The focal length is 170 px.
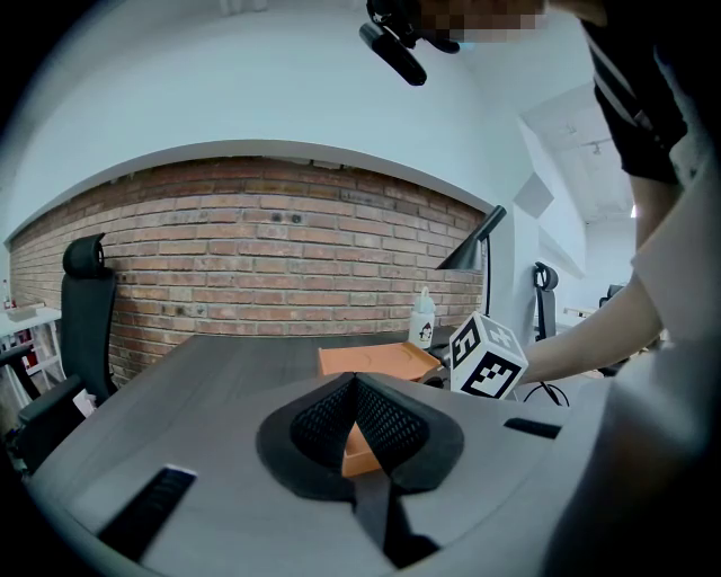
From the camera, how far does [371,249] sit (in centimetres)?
70.0

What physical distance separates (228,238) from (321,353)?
549 mm

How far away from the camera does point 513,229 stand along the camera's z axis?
0.752 metres

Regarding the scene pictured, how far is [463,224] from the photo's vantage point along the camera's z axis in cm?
85.8

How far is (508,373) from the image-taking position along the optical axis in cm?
13.0

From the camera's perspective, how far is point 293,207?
1.928 feet

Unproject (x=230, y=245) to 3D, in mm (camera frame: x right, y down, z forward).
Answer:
(-481, -162, 530)

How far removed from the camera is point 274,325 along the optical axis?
0.607 metres

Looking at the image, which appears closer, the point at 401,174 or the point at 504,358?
the point at 504,358

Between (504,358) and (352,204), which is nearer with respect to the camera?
(504,358)

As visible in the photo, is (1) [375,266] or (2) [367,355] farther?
(1) [375,266]

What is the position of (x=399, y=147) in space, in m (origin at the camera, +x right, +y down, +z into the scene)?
(0.154, -0.558, 0.544)

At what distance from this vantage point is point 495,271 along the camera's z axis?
873mm

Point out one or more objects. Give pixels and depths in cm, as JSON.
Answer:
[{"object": "box", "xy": [372, 361], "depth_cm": 36.0}]

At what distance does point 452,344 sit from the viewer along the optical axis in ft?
0.685

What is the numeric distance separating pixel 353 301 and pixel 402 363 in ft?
1.252

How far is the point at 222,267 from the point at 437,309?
99.3 centimetres

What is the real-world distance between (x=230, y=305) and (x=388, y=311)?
2.134 feet
